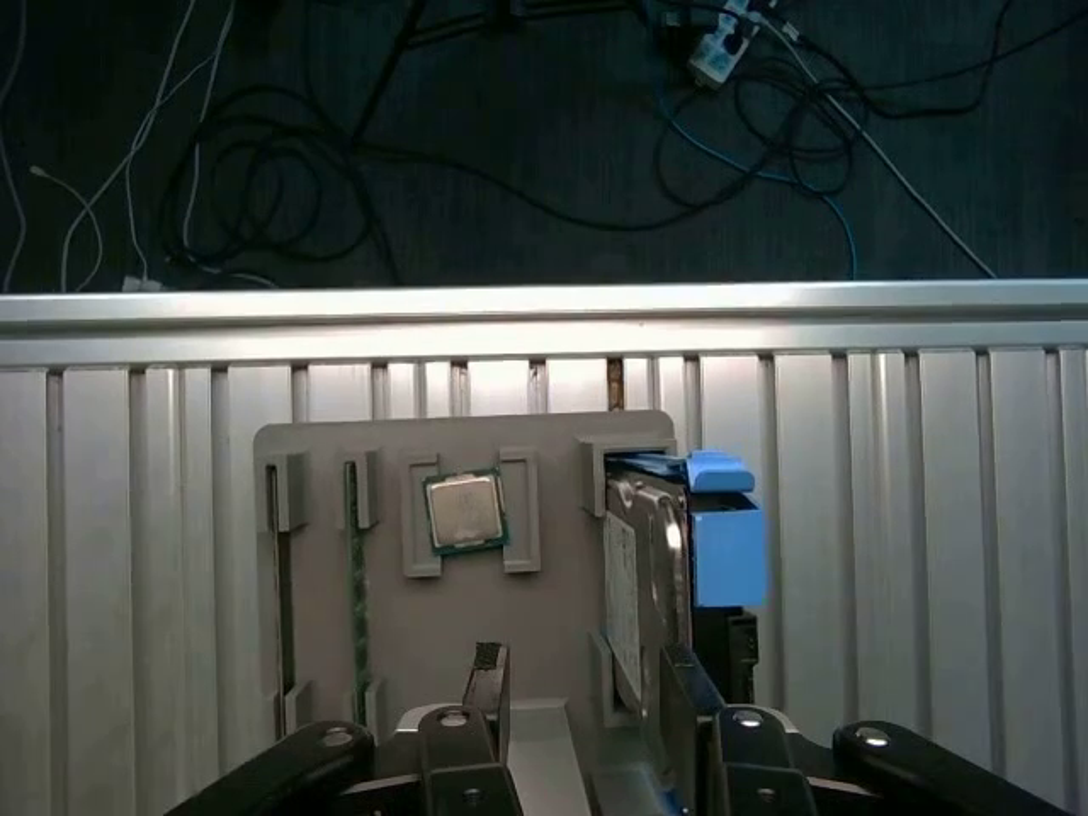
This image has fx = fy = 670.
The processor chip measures 3.5 cm across.
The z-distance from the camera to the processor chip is 32.0 cm.
